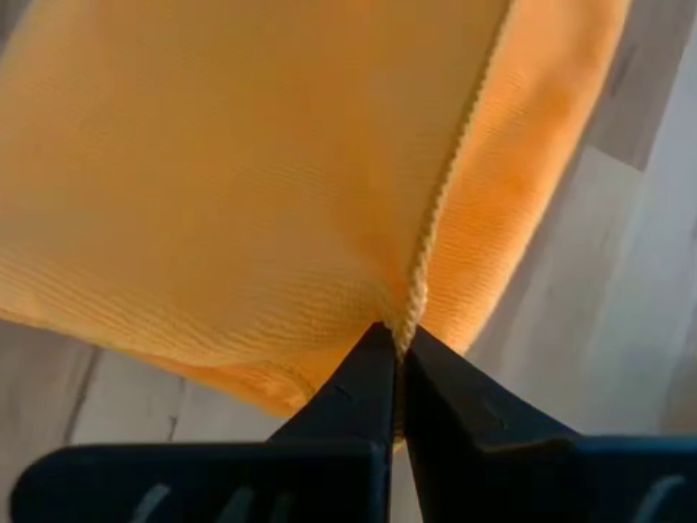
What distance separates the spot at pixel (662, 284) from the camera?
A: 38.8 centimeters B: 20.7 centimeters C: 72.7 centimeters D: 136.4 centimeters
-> B
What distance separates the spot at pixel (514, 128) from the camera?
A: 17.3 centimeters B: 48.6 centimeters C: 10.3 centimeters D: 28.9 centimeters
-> A
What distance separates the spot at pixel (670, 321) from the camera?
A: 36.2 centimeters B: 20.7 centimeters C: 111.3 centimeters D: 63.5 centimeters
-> B
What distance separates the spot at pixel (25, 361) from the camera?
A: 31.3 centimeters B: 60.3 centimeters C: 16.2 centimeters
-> C
